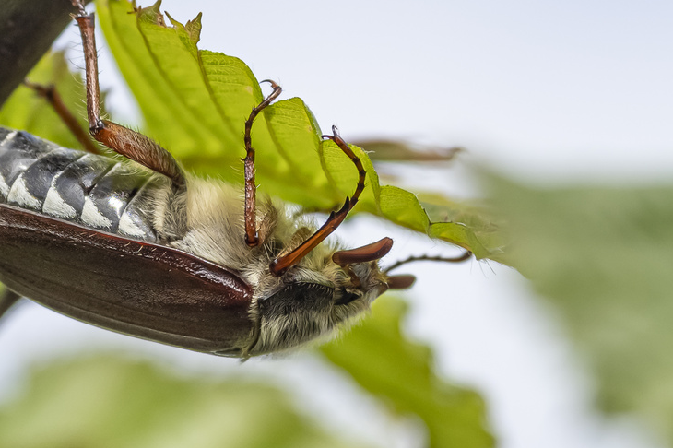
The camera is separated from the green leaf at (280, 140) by 3.7 inches.
